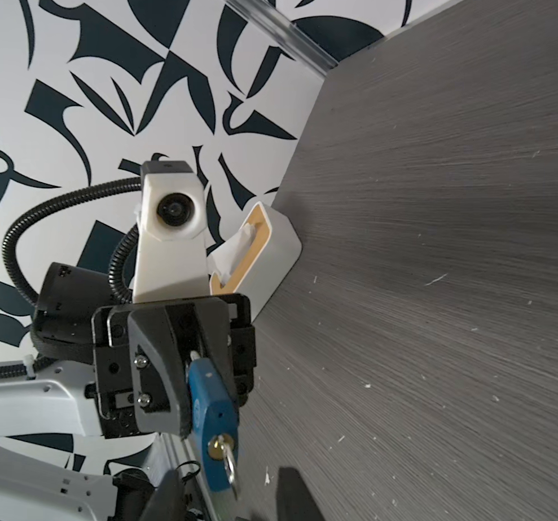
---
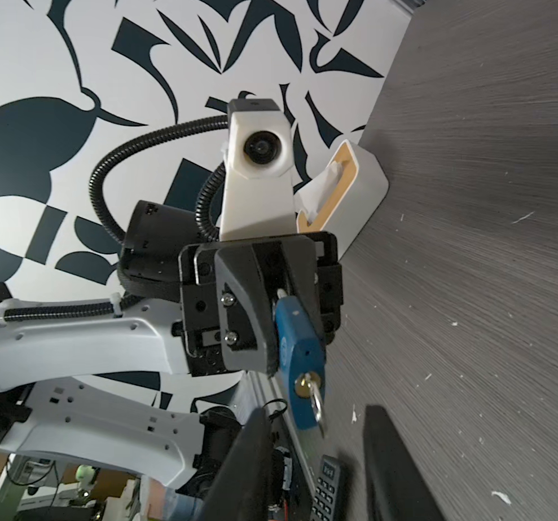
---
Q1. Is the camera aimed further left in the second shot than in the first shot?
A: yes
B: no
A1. A

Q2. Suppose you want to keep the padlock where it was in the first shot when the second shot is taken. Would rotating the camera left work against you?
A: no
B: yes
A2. B

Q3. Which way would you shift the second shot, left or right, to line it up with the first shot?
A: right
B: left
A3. B

